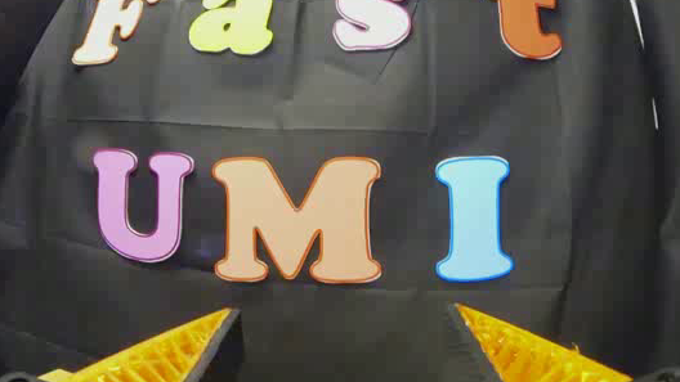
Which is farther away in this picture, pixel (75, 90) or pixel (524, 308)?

pixel (75, 90)

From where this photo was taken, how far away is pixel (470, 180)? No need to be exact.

roughly 86 cm

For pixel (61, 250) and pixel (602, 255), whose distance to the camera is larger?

pixel (61, 250)

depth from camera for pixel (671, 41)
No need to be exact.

roughly 79 cm

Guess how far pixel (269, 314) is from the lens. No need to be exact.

roughly 86 cm

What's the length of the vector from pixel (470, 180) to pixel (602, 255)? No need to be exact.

roughly 36 cm

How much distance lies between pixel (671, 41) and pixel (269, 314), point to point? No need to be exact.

roughly 124 cm

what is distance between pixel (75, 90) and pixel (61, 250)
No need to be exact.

roughly 51 cm

